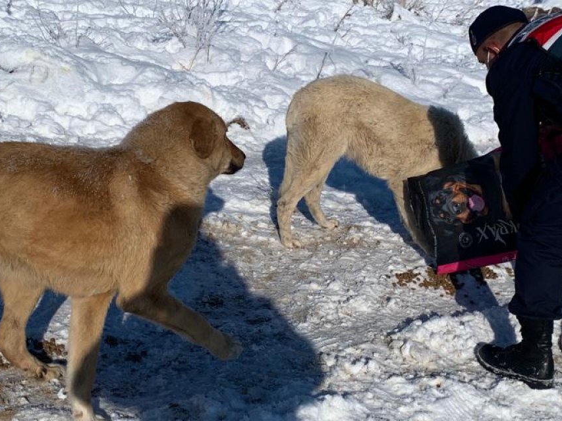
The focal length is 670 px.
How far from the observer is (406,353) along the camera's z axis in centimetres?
412

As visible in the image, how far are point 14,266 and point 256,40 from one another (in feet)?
25.2

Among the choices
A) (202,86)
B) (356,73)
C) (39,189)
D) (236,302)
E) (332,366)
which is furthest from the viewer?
(356,73)

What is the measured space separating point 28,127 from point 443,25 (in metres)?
8.80

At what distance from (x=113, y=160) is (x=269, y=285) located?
1902 mm

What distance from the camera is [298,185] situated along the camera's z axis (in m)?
6.01

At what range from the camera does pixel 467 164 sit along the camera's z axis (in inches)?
208

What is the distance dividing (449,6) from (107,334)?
12.6 m

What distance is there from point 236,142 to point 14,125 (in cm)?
235

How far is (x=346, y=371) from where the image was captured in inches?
157

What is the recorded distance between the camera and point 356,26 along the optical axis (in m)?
12.2

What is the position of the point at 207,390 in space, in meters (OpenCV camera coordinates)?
(-0.42, 1.02, 3.85)

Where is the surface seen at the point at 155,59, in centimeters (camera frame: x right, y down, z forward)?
(-172, -208, 942)

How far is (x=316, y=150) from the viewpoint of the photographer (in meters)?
5.98

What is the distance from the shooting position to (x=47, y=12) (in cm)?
1036

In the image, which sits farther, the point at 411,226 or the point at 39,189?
the point at 411,226

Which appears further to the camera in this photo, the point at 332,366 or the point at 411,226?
the point at 411,226

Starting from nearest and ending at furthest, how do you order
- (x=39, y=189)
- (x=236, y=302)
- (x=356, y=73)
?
(x=39, y=189), (x=236, y=302), (x=356, y=73)

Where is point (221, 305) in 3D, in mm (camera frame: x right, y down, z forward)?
(-430, 688, 4909)

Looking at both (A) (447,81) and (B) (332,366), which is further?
(A) (447,81)

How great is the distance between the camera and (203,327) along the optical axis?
3.88 meters

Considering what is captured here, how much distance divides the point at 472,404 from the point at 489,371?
14.3 inches

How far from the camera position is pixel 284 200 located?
19.7 feet
